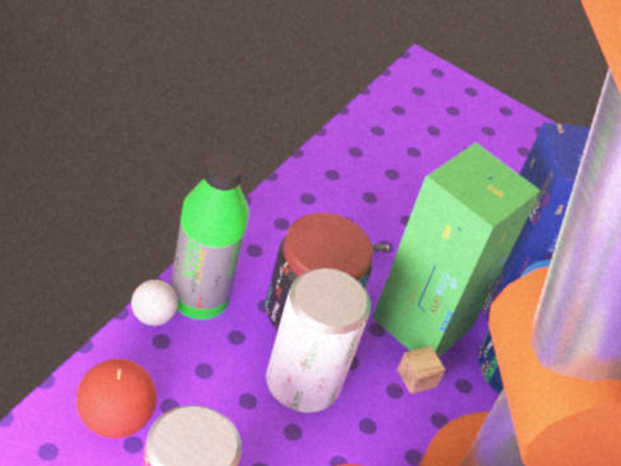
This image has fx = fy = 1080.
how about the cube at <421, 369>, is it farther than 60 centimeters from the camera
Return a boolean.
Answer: true
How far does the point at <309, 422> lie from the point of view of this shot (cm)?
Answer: 92.6 centimeters
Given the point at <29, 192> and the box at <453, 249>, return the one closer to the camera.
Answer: the box at <453, 249>
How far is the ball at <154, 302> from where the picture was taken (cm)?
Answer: 93.4 centimeters
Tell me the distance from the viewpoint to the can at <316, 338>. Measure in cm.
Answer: 85.0 centimeters
